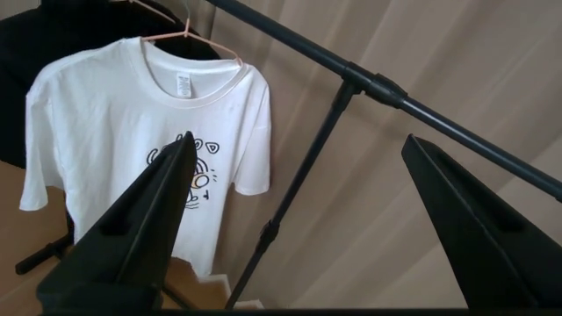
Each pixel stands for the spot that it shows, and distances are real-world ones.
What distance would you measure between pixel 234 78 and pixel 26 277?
1108 millimetres

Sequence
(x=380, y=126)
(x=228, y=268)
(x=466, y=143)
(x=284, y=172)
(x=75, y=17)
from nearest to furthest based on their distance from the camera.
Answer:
(x=466, y=143), (x=75, y=17), (x=380, y=126), (x=284, y=172), (x=228, y=268)

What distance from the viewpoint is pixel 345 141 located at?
70.7 centimetres

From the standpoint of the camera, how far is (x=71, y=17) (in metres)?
0.51

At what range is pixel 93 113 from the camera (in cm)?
50.4

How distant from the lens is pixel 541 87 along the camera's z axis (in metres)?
0.48

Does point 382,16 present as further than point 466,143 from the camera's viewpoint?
Yes

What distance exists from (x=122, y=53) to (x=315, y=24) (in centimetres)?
39.4

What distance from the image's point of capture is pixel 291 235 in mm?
963

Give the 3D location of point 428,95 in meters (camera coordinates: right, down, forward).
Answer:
(0.301, -0.131, 0.570)

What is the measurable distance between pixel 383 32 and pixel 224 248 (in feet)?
3.32

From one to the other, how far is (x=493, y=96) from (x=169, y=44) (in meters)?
0.65

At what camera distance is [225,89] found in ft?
2.02

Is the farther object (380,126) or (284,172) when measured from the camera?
(284,172)

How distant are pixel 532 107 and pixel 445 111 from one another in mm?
135

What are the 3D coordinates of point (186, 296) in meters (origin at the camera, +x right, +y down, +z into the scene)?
(-0.392, 0.572, 1.174)

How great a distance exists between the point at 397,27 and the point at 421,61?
80 mm

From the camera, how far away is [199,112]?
2.066 ft

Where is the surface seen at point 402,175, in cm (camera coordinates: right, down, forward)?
(28.9, 3.7, 66.6)

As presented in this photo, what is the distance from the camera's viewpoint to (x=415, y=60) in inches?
21.90

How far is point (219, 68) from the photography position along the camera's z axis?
582 millimetres

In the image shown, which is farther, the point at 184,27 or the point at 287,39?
the point at 184,27

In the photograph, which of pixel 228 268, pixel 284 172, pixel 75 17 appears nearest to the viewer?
pixel 75 17
